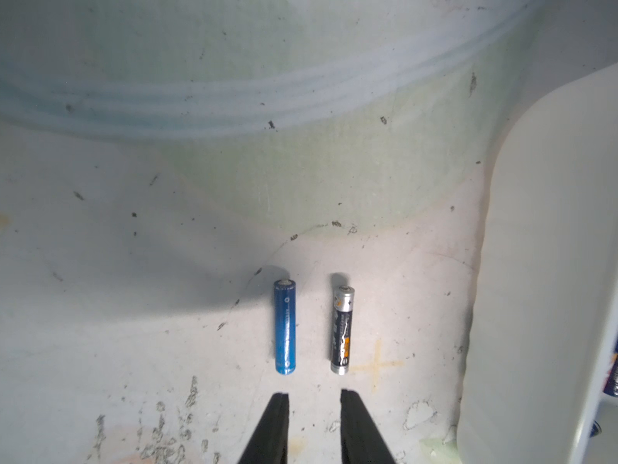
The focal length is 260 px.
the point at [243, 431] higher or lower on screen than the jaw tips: lower
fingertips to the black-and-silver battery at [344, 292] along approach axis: 4 cm
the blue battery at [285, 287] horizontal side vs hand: left
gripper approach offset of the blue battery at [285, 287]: 3 cm
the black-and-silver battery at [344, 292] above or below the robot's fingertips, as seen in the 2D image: above
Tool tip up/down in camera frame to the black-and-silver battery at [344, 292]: up
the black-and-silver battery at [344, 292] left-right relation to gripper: right
